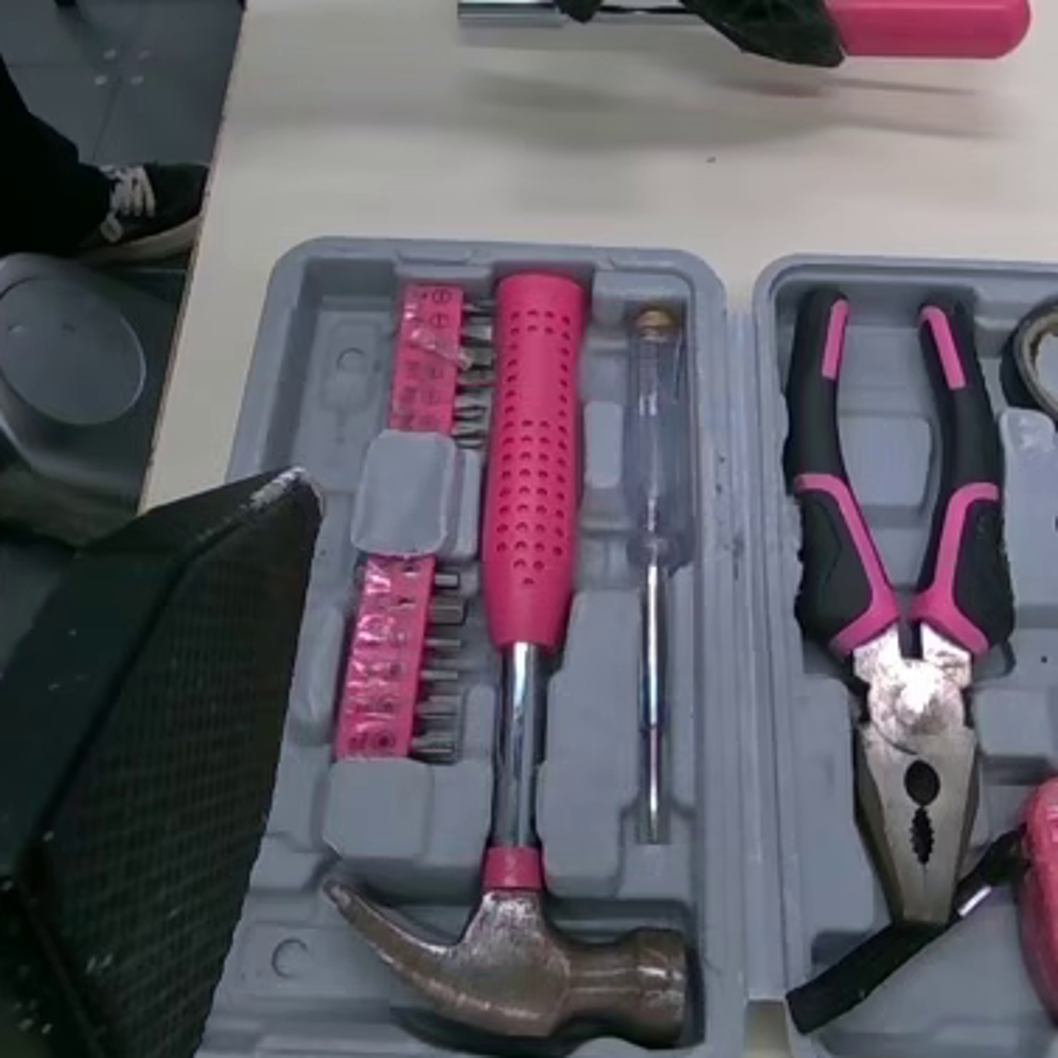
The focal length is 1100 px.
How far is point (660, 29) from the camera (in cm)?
36.1
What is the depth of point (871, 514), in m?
0.27
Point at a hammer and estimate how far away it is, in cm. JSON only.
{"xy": [517, 975], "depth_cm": 20.7}
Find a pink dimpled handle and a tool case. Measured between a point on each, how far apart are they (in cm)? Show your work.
Pink dimpled handle: pixel (531, 495), depth ≈ 25.5 cm
Tool case: pixel (761, 874), depth ≈ 21.7 cm
Gap in the image plane ≈ 8.8 cm
Depth gap = 25.5 - 21.7 = 3.8 cm
Straight-line distance = √(gap in the image plane² + depth gap²) = √(8.8² + 3.8²) = 9.6 cm
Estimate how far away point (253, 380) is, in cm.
26.7
